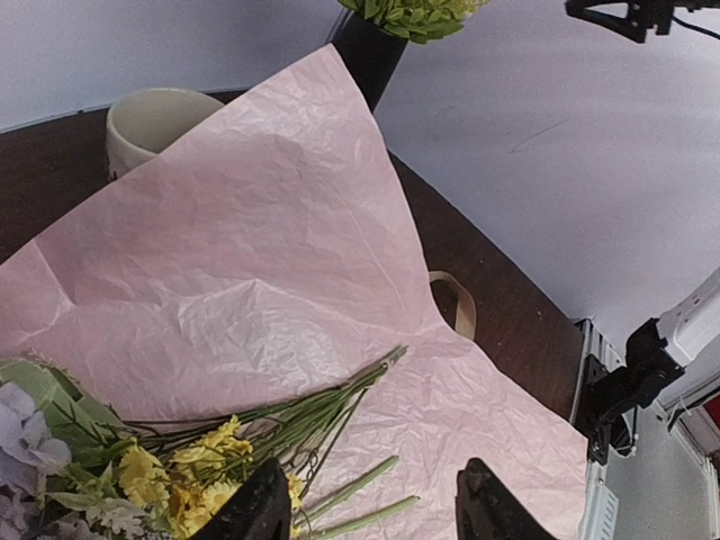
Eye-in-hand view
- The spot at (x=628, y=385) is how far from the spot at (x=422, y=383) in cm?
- about 30.0 cm
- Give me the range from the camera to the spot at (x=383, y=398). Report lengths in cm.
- about 31.6 cm
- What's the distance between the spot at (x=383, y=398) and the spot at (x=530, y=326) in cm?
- about 29.7 cm
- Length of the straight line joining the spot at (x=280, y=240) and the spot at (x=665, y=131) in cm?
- about 59.7 cm
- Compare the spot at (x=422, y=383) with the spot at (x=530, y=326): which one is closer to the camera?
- the spot at (x=422, y=383)
